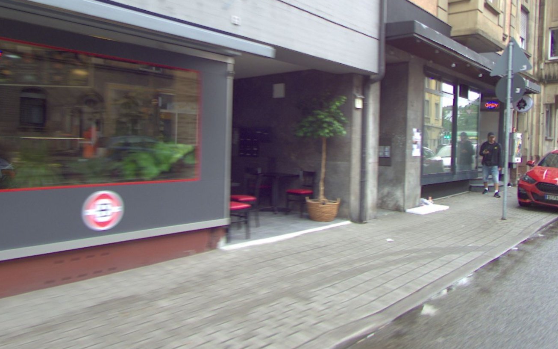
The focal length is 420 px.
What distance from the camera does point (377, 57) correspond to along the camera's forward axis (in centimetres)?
784

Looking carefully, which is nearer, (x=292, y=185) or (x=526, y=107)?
(x=292, y=185)

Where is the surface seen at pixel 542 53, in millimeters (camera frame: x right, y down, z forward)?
(11282, -5058, 19181)

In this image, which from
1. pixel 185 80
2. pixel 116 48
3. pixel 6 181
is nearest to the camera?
pixel 6 181

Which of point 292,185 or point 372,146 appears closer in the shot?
point 372,146

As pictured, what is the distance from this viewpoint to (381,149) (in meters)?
9.82

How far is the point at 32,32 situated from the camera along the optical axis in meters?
3.56

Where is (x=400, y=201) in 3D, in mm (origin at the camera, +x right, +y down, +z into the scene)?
(2655, 550, 9701)

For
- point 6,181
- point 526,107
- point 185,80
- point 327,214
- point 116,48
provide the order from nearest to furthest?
point 6,181
point 116,48
point 185,80
point 327,214
point 526,107

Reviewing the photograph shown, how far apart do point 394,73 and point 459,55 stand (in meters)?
1.52

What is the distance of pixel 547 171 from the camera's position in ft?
34.9

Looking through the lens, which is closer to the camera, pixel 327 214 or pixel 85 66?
pixel 85 66

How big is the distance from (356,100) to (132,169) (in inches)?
184

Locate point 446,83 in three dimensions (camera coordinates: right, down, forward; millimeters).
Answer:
(4174, -2218, 11002)

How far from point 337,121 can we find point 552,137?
1727 cm

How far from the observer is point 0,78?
6.57 meters

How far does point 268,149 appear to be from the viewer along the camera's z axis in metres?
9.35

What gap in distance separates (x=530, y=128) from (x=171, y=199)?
18.5m

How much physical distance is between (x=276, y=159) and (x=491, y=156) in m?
7.30

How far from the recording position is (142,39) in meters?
4.41

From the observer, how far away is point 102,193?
13.9 ft

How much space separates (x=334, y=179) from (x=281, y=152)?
4.65 ft

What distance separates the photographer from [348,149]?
8024mm
